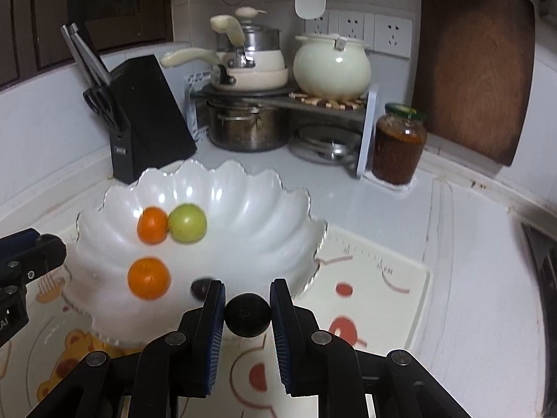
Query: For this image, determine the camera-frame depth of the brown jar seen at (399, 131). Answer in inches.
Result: That's 15.7 inches.
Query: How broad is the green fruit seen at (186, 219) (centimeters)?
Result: About 4.7 centimeters.
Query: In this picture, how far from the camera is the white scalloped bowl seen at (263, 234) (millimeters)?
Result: Its depth is about 338 millimeters.
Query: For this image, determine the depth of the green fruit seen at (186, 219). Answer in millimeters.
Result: Close to 311 millimeters.
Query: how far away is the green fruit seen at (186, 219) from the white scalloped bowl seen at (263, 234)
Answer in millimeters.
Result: Just about 98 millimeters.
